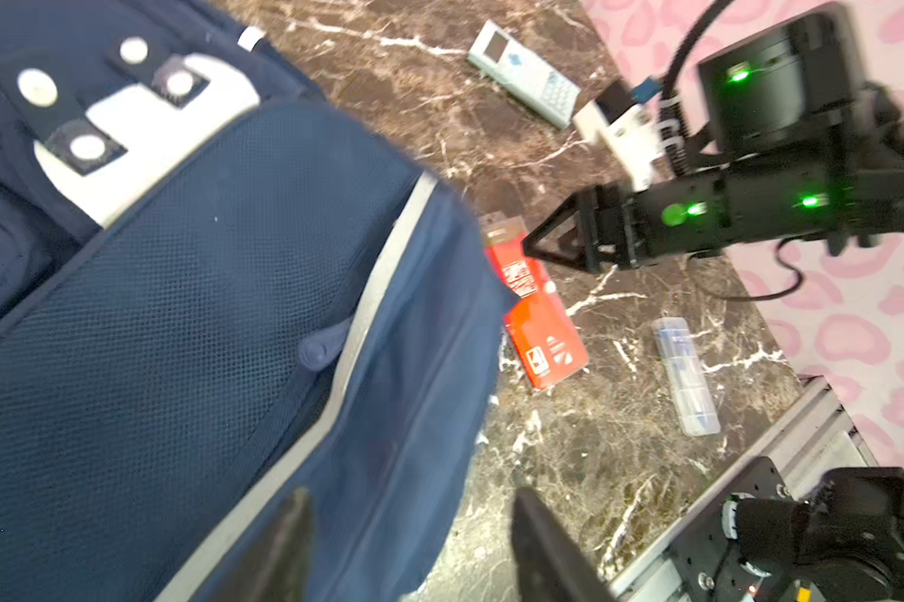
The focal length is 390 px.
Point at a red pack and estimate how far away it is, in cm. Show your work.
Position in the image: (538, 324)
Edge pixels: (492, 222), (563, 378)
Size in the image = sqrt((563 - 492)^2 + (378 - 222)^2) = 171 px
Physical size ≈ 17.3 cm
Distance from the camera = focal length * physical size / size in the image = 390 * 17.3 / 171 = 39.5 cm
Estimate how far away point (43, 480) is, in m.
0.154
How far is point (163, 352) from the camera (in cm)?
18.0
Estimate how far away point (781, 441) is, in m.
0.498
